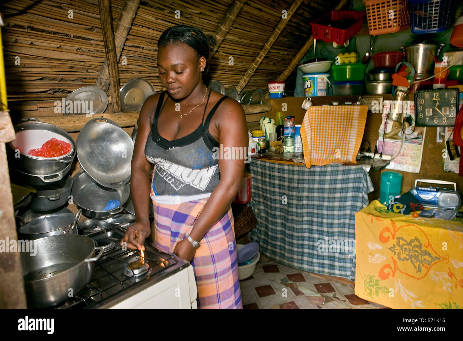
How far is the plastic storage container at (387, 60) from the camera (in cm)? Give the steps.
Endpoints: (372, 58), (403, 56)
Real span ≈ 30.5 cm
Apparent span = √((403 − 372)² + (58 − 56)²) = 31 px
Focal length ≈ 290 px
Depth = focal length × real span ÷ apparent span = 290 × 30.5 ÷ 31 = 285.3 cm
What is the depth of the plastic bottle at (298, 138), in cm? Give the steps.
Endpoints: (298, 124), (298, 152)
Real span ≈ 32.2 cm
Apparent span = 152 − 124 = 28 px
Depth = focal length × real span ÷ apparent span = 290 × 32.2 ÷ 28 = 333.5 cm
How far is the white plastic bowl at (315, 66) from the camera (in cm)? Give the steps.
Endpoints: (299, 68), (331, 64)
Real span ≈ 36.5 cm
Apparent span = √((331 − 299)² + (68 − 64)²) = 32 px
Depth = focal length × real span ÷ apparent span = 290 × 36.5 ÷ 32 = 330.8 cm
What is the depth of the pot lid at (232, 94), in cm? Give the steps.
Endpoints: (225, 92), (239, 98)
Real span ≈ 18.2 cm
Apparent span = √((239 − 225)² + (98 − 92)²) = 15 px
Depth = focal length × real span ÷ apparent span = 290 × 18.2 ÷ 15 = 351.9 cm
